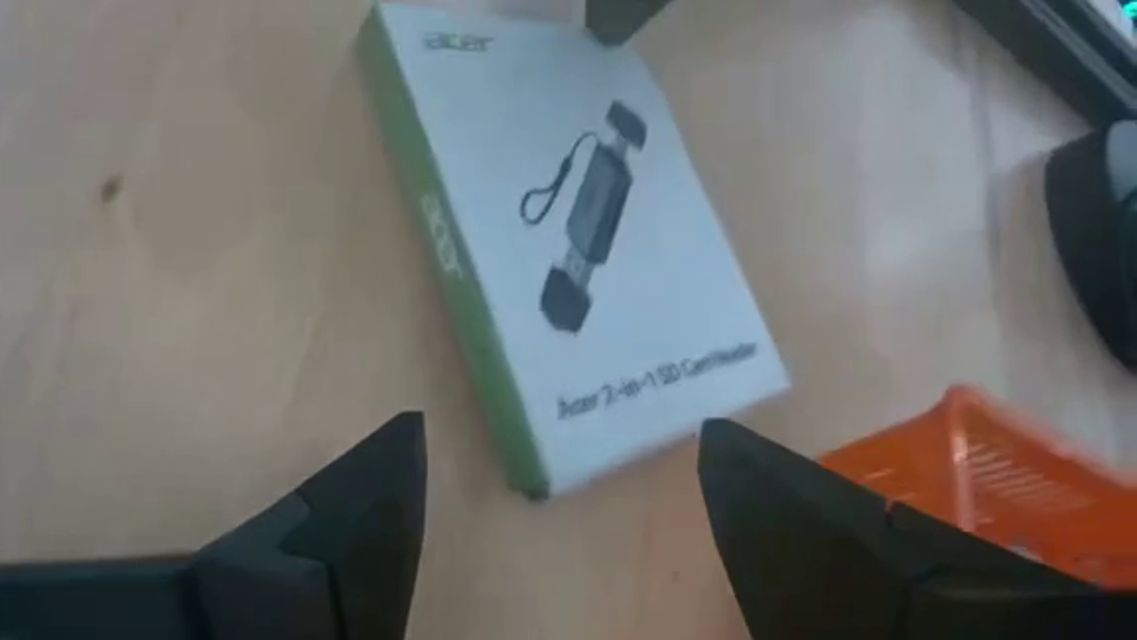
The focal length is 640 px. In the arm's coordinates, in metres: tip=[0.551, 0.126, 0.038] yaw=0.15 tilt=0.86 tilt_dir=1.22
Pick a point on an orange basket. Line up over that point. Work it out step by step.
Orange basket: at (1007, 501)
Spot straight below the gripper: (470, 487)
Offset right in the image ≈ 0.156 m
Offset up in the image ≈ 0.003 m
Image right, in the arm's axes = (cos(yaw), sin(yaw)) = (cos(0.15), sin(0.15)) = (0.989, 0.149)
Image up, in the arm's axes = (-sin(yaw), cos(yaw)) = (-0.149, 0.989)
Move = offset right × image right + offset up × image up = 0.156 × (0.989, 0.149) + 0.003 × (-0.149, 0.989) = (0.154, 0.026) m
New position = tip + move = (0.551, 0.126) + (0.154, 0.026) = (0.705, 0.152) m
Distance to move = √(0.154² + 0.026²) = 0.156 m
Lined up to begin with (within 0.02 m)? 0.156 ≥ 0.02, so no
